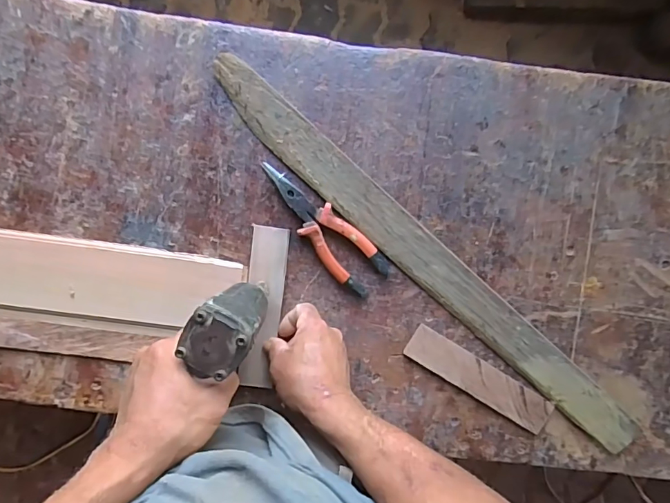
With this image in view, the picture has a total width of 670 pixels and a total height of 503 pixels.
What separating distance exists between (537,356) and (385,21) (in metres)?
1.006

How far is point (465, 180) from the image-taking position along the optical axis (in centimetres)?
53.4

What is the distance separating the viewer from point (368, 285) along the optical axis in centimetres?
54.1

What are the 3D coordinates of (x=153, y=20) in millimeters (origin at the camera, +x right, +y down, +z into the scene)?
(-209, -266, 522)

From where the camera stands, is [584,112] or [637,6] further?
[637,6]

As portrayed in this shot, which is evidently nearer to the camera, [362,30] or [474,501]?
[474,501]

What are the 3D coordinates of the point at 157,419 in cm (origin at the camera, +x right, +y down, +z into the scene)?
(-13.4, 12.7, 34.4)

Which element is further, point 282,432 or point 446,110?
point 446,110

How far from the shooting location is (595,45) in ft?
3.876

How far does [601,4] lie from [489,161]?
3.035ft

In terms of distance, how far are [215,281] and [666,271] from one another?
0.534 m

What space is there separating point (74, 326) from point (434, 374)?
17.07 inches

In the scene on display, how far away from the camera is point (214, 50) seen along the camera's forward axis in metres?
0.526

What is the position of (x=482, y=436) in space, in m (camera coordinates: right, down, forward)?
(0.181, 0.227, 0.557)

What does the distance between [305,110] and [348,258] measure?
17.9cm

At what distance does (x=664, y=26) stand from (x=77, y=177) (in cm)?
135.2

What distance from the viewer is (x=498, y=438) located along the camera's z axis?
55.9 cm

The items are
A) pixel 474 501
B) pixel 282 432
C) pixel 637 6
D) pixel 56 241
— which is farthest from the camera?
pixel 637 6

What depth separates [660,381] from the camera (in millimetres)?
554

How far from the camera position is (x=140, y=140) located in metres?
0.529

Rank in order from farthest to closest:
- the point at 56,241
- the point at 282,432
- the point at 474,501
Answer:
the point at 56,241 > the point at 282,432 > the point at 474,501

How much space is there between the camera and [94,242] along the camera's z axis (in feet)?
1.738

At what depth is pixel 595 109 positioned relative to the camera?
1.745 feet
